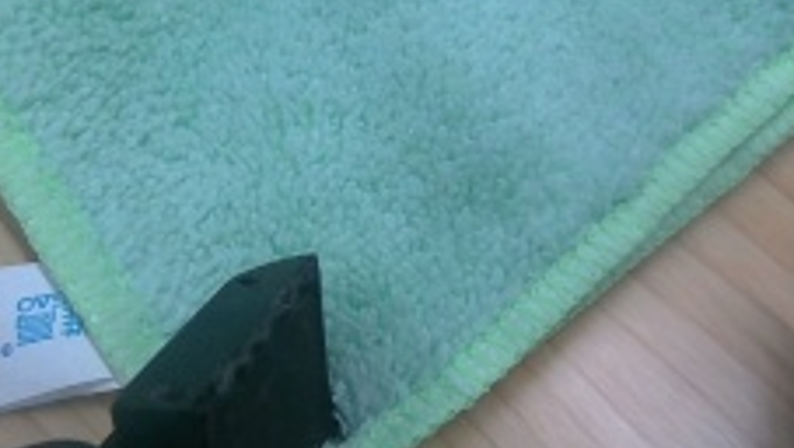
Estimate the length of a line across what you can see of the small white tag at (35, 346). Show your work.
Actual size ≈ 2.1 cm
Opposite edges: (21, 267), (46, 401)
Size in the image = √((46 - 21)² + (401 - 267)²) = 136 px
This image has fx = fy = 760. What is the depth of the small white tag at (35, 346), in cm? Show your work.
Depth = focal length · actual size / size in the image = 760 · 2.1 / 136 = 11.7 cm
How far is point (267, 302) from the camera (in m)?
0.08
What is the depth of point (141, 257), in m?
0.10
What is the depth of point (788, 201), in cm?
12.1
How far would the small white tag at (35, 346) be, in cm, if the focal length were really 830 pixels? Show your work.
Depth = focal length · actual size / size in the image = 830 · 2.1 / 136 = 12.8 cm
